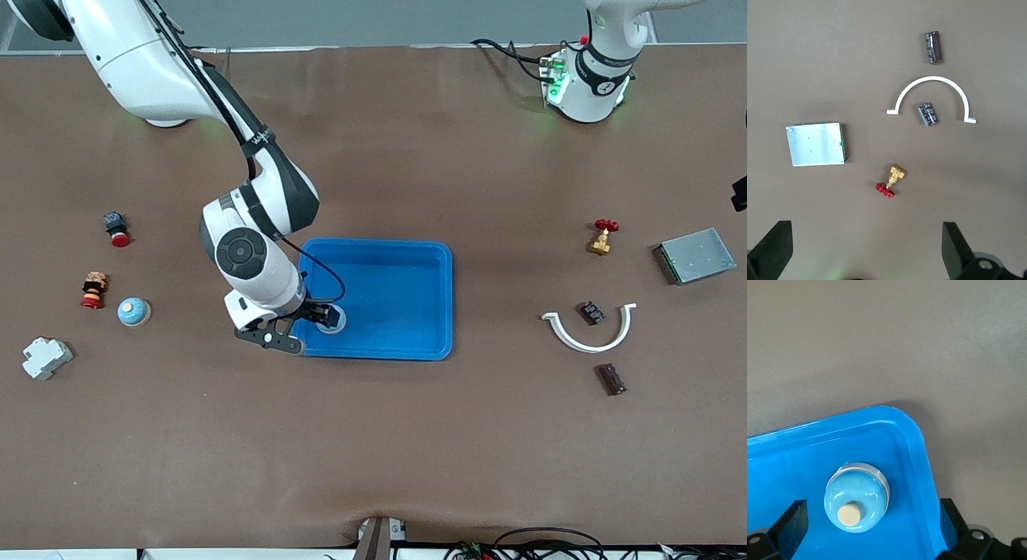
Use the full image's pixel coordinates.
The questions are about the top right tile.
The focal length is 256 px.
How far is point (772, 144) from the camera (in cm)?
64.8
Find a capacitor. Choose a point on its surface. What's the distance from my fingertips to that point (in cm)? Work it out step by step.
Where the fingertips would meet: at (867, 235), depth ≈ 16.4 cm
Capacitor: at (933, 46), depth ≈ 52.9 cm
Ahead = object depth − fingertip depth = 52.9 − 16.4 = 36.5 cm
Right of the fingertips ≈ 11.6 cm
Down from the fingertips ≈ -25.5 cm
Total distance = √(ahead² + right² + down²) = √(36.5² + 11.6² + (-25.5)²) = 46.0 cm
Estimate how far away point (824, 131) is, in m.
0.586
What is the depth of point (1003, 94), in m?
0.561
